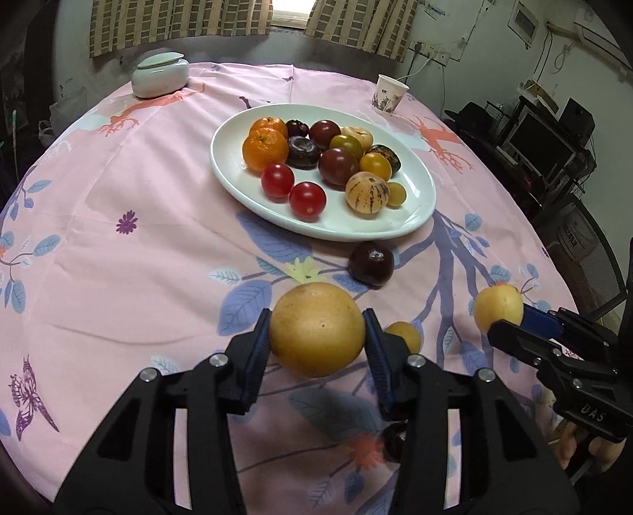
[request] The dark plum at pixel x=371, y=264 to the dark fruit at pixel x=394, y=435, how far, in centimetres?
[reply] 12.3 centimetres
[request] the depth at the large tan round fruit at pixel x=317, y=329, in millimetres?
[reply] 98 millimetres
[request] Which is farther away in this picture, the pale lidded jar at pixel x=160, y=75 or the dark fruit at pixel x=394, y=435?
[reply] the pale lidded jar
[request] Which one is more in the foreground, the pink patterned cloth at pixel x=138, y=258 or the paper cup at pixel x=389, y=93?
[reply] the pink patterned cloth
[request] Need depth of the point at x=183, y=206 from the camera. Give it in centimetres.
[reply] 19.7 centimetres
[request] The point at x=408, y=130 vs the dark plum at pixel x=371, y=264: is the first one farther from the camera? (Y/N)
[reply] Y
